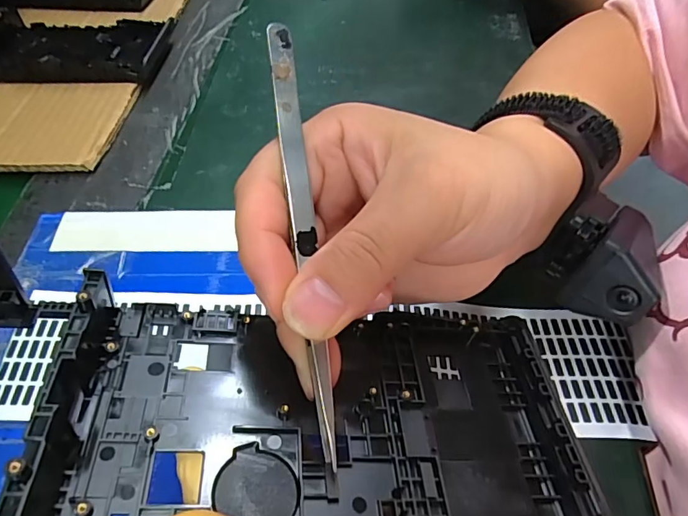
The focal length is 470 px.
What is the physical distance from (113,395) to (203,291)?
10.7 cm

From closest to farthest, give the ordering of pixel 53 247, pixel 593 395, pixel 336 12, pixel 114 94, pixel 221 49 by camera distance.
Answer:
pixel 593 395, pixel 53 247, pixel 114 94, pixel 221 49, pixel 336 12

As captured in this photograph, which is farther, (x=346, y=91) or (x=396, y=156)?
(x=346, y=91)

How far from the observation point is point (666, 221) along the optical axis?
1.472 feet

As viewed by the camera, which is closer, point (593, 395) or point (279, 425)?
point (279, 425)

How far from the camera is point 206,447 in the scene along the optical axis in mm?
125

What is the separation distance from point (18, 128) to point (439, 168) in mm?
320

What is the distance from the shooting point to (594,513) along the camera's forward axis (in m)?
0.125

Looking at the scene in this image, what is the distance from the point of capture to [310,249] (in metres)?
0.135

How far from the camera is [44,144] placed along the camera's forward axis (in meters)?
0.302

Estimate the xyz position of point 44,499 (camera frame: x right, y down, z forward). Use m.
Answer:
(-0.074, 0.059, 0.108)

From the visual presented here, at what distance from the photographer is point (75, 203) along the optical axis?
279 mm

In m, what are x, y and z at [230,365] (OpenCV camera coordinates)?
(-0.036, 0.034, 0.144)

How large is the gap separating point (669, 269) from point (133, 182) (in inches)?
11.38

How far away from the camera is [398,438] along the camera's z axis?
5.35 inches

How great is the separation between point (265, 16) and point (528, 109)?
1.018 ft

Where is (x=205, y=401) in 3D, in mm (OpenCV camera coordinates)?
(-41, 42, 134)

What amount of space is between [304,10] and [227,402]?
415 mm

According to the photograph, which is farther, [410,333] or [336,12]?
[336,12]

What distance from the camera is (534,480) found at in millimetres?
138

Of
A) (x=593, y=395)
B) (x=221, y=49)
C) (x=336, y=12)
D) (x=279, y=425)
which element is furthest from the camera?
(x=336, y=12)

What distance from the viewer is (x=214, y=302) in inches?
9.01

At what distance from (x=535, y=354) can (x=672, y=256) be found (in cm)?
9.9
